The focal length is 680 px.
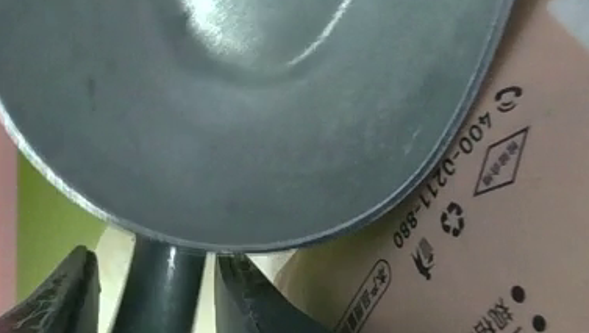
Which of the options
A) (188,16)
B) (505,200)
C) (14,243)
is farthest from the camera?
(14,243)

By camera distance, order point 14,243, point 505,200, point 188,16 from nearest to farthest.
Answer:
point 505,200 < point 188,16 < point 14,243

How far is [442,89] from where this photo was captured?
0.328 ft

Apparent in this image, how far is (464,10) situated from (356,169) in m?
0.03

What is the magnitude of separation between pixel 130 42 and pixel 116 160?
0.81 inches

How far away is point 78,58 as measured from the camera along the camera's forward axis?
0.11m

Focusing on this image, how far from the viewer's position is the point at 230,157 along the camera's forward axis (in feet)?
0.37

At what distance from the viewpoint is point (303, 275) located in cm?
12.8

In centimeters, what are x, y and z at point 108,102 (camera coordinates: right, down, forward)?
(-3.1, -1.1, 10.9)

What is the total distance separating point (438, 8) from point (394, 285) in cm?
4.2

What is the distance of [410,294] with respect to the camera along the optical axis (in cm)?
10.4

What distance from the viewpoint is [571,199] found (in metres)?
0.08

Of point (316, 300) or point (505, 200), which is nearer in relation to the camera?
point (505, 200)

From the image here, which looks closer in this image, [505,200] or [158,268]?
[505,200]

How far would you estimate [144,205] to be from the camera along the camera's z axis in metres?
0.11

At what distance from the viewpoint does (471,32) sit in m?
0.10

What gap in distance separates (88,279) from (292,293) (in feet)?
0.13

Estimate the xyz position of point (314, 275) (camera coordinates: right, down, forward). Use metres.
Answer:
(0.003, 0.020, 0.124)

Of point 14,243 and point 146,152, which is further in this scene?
point 14,243

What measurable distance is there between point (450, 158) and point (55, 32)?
6.4 cm

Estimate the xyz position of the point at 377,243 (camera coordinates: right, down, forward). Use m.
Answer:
(0.013, 0.012, 0.111)

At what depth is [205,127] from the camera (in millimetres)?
113

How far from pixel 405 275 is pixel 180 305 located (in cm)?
4.4
